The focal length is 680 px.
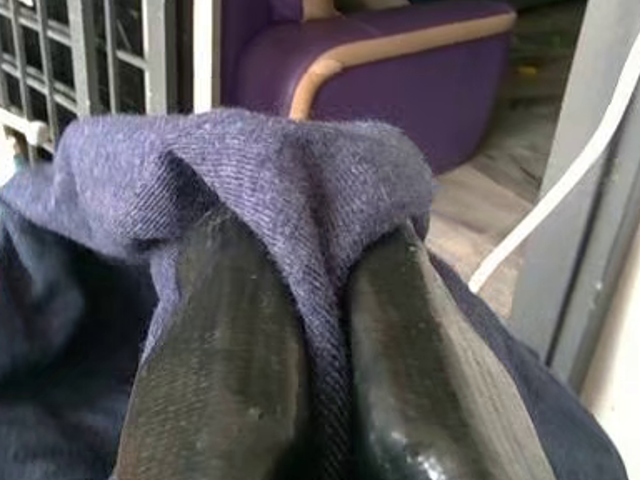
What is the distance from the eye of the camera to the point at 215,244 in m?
0.073

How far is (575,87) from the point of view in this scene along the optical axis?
581 mm

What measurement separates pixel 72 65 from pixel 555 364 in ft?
3.140

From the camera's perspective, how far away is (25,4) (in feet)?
4.082

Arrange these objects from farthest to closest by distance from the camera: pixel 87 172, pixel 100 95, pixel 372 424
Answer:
pixel 100 95
pixel 87 172
pixel 372 424

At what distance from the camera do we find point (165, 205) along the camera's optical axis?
0.080m

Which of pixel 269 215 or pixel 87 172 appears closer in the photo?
pixel 269 215

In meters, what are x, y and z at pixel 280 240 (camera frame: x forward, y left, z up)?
(0.068, 0.004, 0.000)

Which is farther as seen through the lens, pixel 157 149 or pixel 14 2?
pixel 14 2

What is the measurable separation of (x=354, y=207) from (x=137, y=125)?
3.7cm

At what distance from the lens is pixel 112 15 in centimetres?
108.6

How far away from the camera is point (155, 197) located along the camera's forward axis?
8.1cm

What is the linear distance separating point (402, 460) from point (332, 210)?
0.088 feet

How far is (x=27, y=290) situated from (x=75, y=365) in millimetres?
19

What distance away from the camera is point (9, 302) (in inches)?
5.38

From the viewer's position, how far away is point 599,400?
754 mm

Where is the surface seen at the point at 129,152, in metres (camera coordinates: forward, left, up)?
(0.090, 0.026, 0.012)

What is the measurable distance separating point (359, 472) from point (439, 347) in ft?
0.043

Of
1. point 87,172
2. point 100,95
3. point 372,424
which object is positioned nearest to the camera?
point 372,424

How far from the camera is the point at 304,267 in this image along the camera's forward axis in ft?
0.218

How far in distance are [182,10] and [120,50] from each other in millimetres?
139

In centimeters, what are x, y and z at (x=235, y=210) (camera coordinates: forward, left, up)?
(7.3, 0.9, 0.3)
